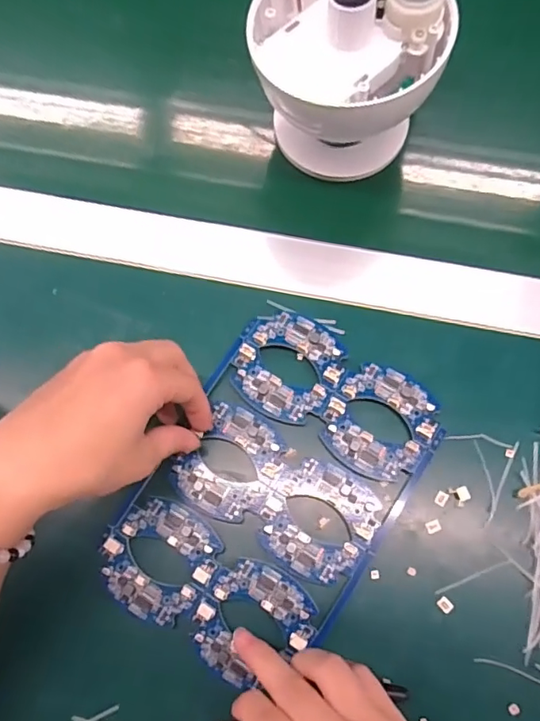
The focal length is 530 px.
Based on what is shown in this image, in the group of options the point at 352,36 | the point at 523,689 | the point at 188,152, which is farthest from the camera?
the point at 188,152

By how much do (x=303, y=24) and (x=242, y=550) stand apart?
1.029 ft

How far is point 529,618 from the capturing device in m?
0.274

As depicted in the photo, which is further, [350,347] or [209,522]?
[350,347]

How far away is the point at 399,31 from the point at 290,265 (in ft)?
0.553

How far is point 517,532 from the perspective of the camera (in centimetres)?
29.1

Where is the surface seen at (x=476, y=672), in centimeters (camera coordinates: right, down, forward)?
(11.4, 17.2, 26.7)

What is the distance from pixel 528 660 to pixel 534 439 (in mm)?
125

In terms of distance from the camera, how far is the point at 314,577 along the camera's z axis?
0.926 feet

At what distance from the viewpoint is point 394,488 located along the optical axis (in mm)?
301

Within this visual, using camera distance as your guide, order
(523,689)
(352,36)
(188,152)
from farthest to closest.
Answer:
1. (188,152)
2. (352,36)
3. (523,689)

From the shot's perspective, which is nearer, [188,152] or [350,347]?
[350,347]

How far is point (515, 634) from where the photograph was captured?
0.272 meters

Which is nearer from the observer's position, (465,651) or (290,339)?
(465,651)

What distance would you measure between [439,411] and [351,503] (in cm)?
7.7

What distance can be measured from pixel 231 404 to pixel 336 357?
7.1 centimetres

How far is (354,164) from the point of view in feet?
1.297

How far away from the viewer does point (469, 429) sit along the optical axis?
313 millimetres

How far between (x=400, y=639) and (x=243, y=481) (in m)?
0.126

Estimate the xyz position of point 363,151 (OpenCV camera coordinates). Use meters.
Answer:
(0.066, -0.143, 0.393)

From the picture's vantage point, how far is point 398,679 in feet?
0.877

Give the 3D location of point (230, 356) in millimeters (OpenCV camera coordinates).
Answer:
(-25, 0, 331)

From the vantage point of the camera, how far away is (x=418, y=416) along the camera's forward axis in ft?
1.022
